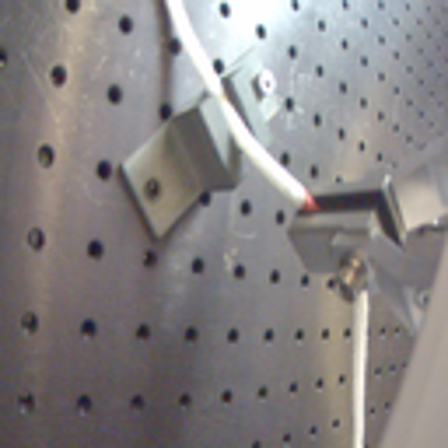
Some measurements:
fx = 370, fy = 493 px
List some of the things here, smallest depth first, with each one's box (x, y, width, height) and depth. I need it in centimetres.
1. white cable: [164, 0, 151, 210]; 15.1 cm
2. gray metal bracket: [122, 52, 158, 186]; 16.2 cm

